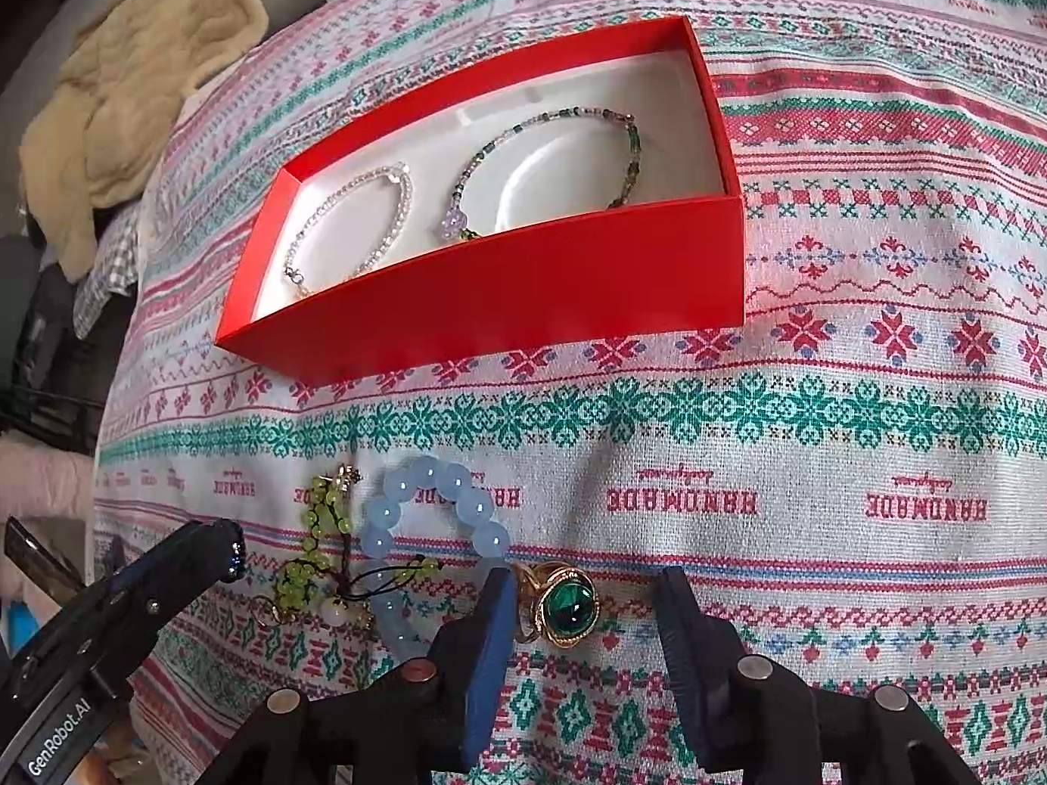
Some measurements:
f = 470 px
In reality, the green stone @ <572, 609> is 1.5 cm wide.
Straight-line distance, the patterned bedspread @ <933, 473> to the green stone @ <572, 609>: 11.1 cm.
